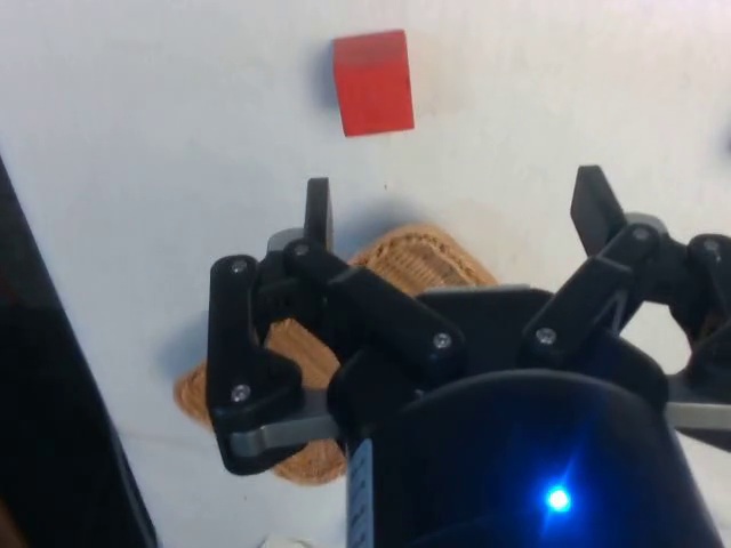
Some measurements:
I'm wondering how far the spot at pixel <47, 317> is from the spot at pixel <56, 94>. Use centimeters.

130.8 centimeters

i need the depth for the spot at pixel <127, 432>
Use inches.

29.4 inches

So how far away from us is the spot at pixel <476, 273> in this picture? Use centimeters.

53.0 centimeters

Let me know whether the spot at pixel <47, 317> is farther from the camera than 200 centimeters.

no

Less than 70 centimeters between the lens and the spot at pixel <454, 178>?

yes

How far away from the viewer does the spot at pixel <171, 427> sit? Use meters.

0.743 meters

